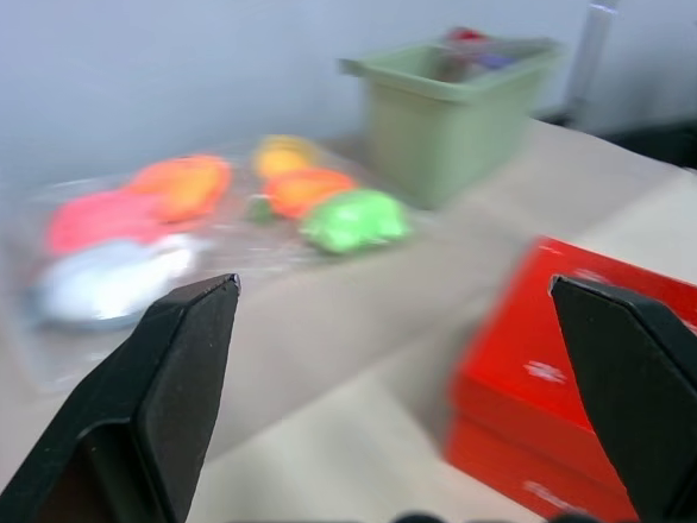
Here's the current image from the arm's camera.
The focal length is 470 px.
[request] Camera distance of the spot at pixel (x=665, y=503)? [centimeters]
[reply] Somewhere near 6.5 cm.
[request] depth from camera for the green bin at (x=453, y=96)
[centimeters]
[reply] The camera is 43.1 cm from the green bin at (x=453, y=96).
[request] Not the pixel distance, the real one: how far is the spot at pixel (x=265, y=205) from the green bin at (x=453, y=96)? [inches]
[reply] Close to 8.3 in.
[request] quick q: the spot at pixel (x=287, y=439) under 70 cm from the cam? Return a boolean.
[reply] true
